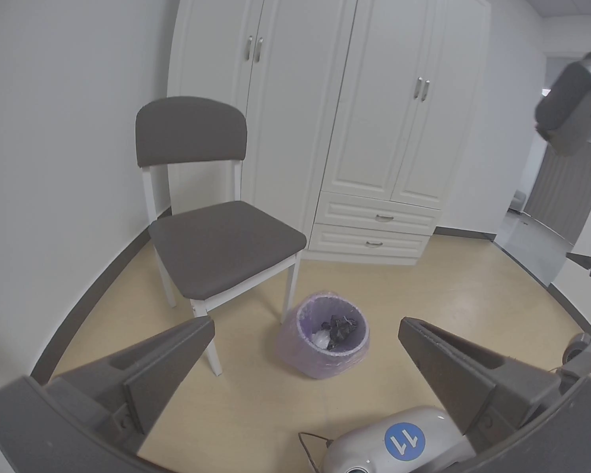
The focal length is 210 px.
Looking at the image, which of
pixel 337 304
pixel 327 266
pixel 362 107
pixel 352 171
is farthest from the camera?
pixel 327 266

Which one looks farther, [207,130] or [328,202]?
[328,202]

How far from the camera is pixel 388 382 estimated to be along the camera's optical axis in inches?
25.48

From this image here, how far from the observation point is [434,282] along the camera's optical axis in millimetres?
1202

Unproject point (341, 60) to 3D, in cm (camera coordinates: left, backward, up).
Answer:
(-19.3, -68.7, 75.7)

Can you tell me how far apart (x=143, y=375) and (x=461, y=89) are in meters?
1.386

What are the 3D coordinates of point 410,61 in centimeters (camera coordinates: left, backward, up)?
(-53.7, -66.7, 80.8)

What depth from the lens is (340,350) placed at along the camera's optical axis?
613mm

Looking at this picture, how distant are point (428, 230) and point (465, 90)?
0.861m

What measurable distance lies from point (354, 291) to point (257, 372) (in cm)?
64.3

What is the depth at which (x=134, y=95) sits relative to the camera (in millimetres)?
713

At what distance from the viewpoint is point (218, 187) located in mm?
982

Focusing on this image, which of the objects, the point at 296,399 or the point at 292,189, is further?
the point at 292,189

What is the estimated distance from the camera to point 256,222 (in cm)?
66.7

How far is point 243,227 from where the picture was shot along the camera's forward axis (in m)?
0.622

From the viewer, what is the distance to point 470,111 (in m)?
0.771

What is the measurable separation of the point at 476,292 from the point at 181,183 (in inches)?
78.06

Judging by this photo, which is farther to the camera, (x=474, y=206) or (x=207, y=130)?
(x=474, y=206)

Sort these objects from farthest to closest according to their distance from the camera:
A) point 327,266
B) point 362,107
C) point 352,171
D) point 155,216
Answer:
point 327,266
point 352,171
point 362,107
point 155,216

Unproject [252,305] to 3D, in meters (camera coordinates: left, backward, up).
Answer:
(0.195, -0.908, -0.316)

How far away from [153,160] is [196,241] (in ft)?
0.898

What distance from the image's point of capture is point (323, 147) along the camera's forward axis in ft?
2.959

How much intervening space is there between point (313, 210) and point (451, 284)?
109.9 centimetres
